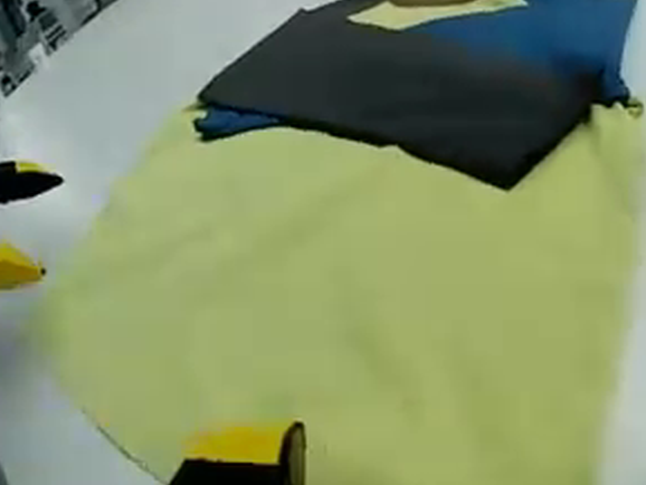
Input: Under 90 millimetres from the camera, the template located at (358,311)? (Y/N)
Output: N
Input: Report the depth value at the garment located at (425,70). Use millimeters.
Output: I'd say 278 millimetres.
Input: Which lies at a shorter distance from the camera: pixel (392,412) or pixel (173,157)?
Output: Pixel (392,412) sits closer.
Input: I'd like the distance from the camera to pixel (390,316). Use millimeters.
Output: That's 179 millimetres.
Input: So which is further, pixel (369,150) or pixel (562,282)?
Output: pixel (369,150)
